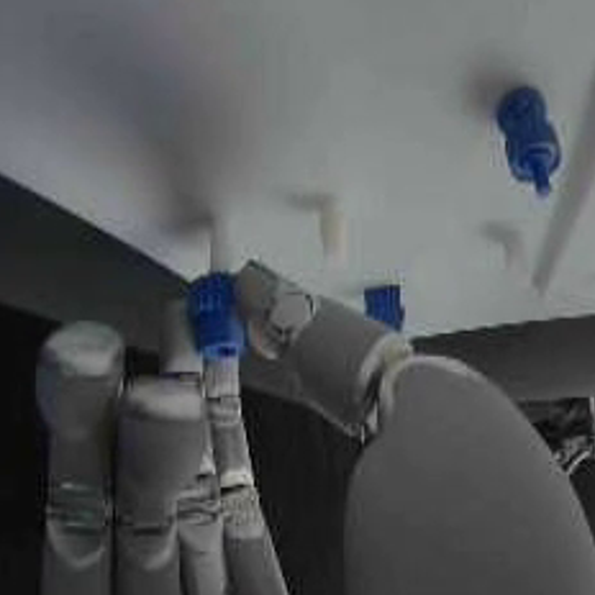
Identify whichever of the blue peg seen at x=527, y=132 and the spot at pixel x=142, y=260 lies farther from the camera. -> The spot at pixel x=142, y=260
Less than 6.4 inches between the lens and the spot at pixel x=373, y=165? (yes/no) -> Yes
From this vantage point, how far off is the spot at pixel x=270, y=111? -> 4 inches
